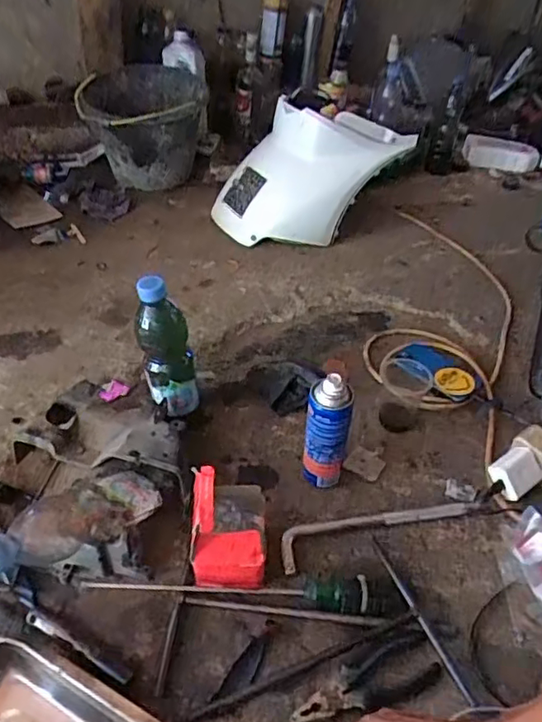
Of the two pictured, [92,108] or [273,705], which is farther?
[92,108]

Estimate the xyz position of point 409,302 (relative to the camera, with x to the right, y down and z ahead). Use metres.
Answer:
(0.256, -0.108, 1.046)

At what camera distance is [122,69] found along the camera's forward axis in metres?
1.292

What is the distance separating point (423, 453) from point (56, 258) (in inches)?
30.75

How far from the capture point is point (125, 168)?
1.294 m

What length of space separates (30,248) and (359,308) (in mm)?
656

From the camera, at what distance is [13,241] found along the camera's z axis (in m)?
1.128

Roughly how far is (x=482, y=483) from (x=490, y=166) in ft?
3.272

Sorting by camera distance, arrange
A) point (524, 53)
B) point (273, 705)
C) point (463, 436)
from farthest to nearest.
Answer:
point (524, 53), point (463, 436), point (273, 705)

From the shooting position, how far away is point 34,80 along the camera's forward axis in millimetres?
1356

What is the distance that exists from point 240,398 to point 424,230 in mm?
617

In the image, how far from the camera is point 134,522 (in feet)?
2.049

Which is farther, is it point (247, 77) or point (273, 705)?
point (247, 77)

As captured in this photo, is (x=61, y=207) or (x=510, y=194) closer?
(x=61, y=207)

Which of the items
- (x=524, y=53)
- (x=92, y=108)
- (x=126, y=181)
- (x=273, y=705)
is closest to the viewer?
(x=273, y=705)

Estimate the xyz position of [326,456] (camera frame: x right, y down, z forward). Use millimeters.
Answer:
(69, 118, 697)

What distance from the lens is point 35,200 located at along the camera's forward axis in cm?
123.1

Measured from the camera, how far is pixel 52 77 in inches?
53.06

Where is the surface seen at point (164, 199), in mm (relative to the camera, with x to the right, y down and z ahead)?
(-237, -361, 1265)

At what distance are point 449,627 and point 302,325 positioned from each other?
0.531 meters

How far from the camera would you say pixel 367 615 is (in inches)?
24.11

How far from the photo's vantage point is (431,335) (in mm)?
967

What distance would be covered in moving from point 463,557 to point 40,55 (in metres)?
1.366
